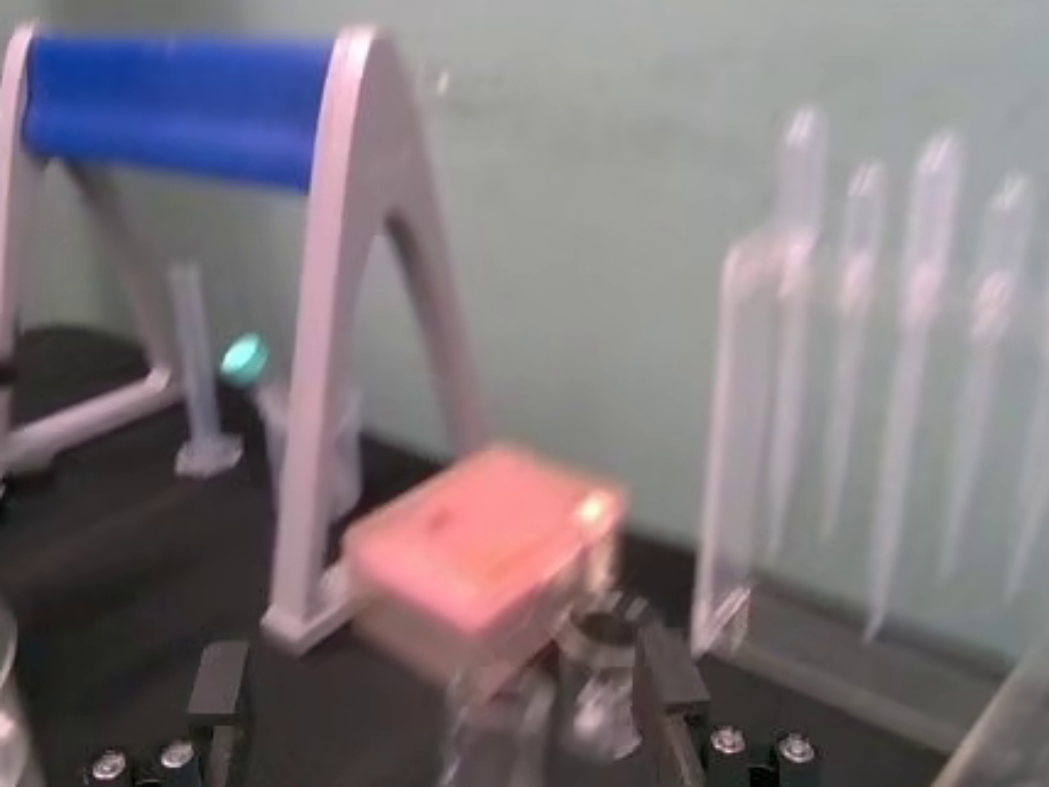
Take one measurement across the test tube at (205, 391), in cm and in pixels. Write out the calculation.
Actual span ≈ 11.1 cm
Edges: (204, 307), (208, 476)
Span in pixels = sqrt((208 - 204)^2 + (476 - 307)^2) = 169 px
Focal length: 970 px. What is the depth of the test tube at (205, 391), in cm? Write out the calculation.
Depth = focal length * actual span / span in pixels = 970 * 11.1 / 169 = 63.7 cm
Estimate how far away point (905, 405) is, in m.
0.371
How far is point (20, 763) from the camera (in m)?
0.287
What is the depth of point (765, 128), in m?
0.678
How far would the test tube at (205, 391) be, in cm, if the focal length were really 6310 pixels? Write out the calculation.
Depth = focal length * actual span / span in pixels = 6310 * 11.1 / 169 = 414.4 cm
